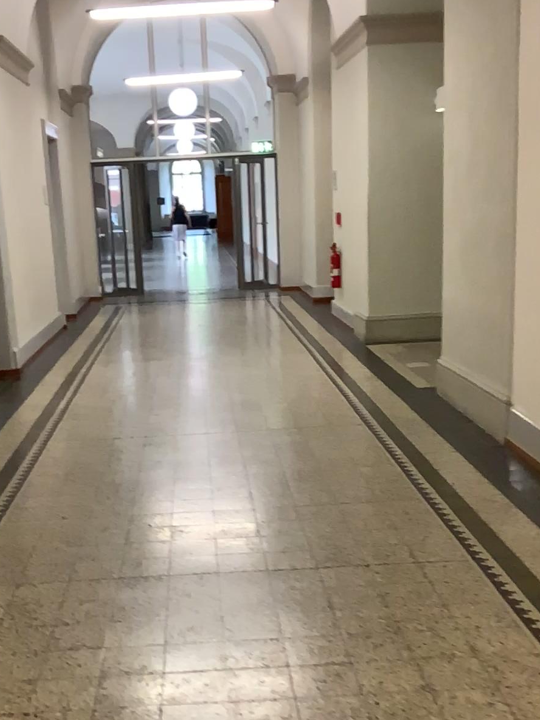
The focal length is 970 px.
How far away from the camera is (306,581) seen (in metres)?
3.73

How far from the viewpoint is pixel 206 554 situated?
405 centimetres

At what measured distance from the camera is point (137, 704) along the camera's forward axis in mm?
2822

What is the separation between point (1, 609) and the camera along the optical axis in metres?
3.53

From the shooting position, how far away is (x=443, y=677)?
2949mm

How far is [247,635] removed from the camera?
129 inches

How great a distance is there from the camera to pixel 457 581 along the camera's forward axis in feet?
12.1
